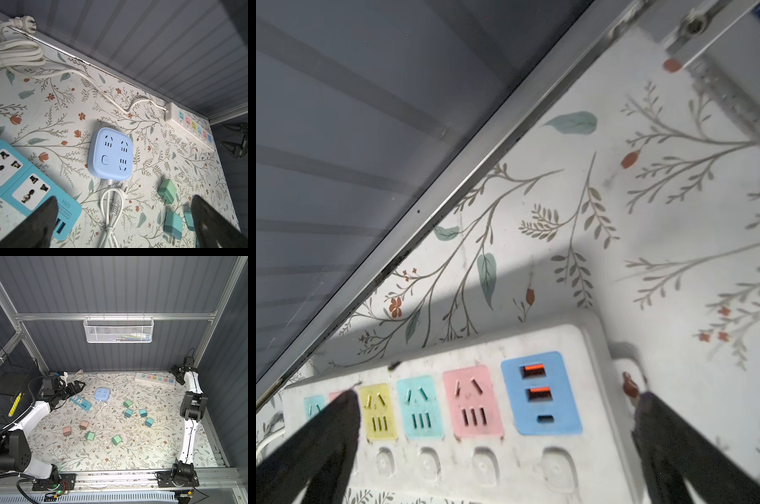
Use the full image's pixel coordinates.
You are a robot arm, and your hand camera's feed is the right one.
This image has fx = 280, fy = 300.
Distance of the white strip located at [458, 462] from the lens, in metres? Tell me briefly. Answer: Depth: 0.158 metres.
Is the white strip located at [458, 462] to your left, gripper-wise? Answer: yes
Based on the hand-eye camera, up or down to aim at the white strip located at [458, 462]? Tell me briefly. Answer: Shift down.
